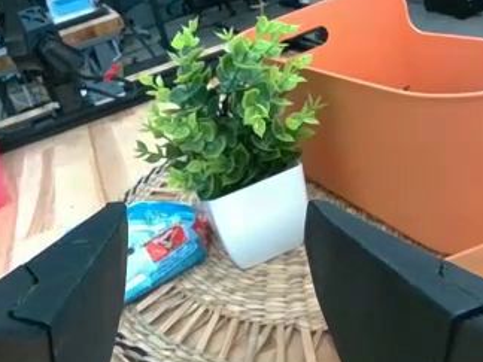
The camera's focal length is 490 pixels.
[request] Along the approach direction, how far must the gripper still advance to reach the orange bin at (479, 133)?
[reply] 12.6 centimeters
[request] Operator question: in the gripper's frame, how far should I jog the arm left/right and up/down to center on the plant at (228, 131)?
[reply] 1.7 centimeters right, then 3.8 centimeters down
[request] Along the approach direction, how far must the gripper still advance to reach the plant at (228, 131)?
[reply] 17.8 centimeters
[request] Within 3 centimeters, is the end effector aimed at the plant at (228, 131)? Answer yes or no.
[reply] no
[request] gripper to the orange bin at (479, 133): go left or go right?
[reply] right
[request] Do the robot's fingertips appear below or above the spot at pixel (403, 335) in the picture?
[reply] above
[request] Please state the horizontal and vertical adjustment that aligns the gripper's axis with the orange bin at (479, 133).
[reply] 13.4 centimeters right, then 2.1 centimeters down
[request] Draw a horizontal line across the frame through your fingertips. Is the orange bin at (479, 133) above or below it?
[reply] above
